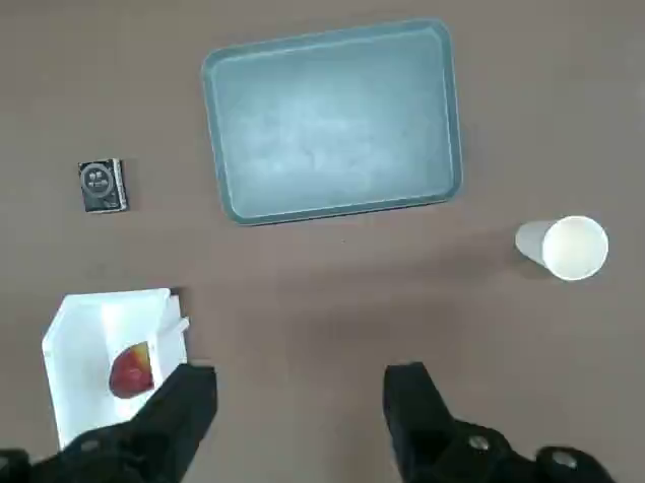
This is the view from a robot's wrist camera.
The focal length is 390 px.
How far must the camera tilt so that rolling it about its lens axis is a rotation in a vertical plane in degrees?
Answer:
83°
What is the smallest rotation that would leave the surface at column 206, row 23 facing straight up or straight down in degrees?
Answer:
0°
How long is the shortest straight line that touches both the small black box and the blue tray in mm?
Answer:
134 millimetres
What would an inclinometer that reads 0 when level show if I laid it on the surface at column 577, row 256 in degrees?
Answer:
4°
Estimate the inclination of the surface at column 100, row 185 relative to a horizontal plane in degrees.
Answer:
5°
